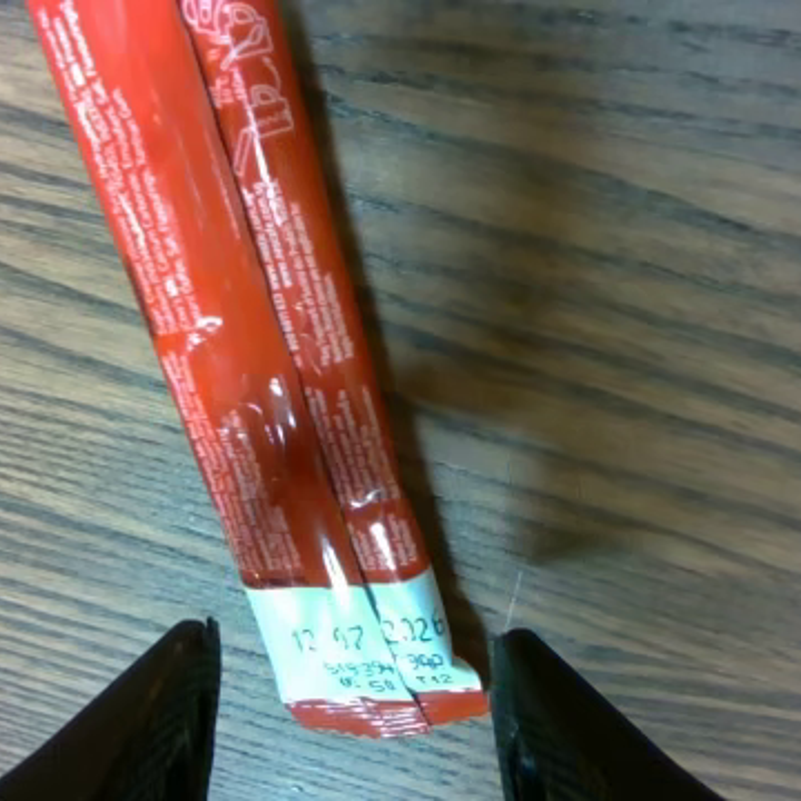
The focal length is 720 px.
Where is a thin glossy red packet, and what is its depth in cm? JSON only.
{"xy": [208, 179], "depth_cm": 8.5}
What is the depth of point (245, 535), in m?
0.10
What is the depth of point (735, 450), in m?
0.10
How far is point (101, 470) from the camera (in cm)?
11.4
